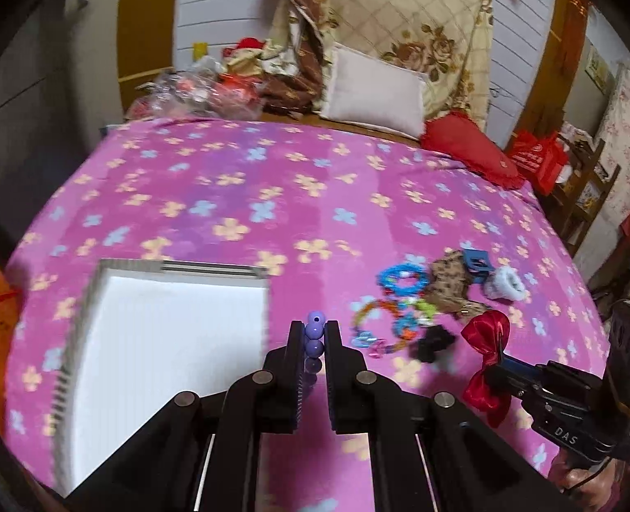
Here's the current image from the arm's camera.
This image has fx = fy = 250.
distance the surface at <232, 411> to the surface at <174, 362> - 7.9 inches
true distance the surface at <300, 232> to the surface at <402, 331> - 7.6 inches
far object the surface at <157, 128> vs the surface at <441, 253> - the surface at <157, 128>
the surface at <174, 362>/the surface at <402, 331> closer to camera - the surface at <174, 362>
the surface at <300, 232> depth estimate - 14.0 inches
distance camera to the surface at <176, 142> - 19.6 inches
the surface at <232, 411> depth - 2.4 inches
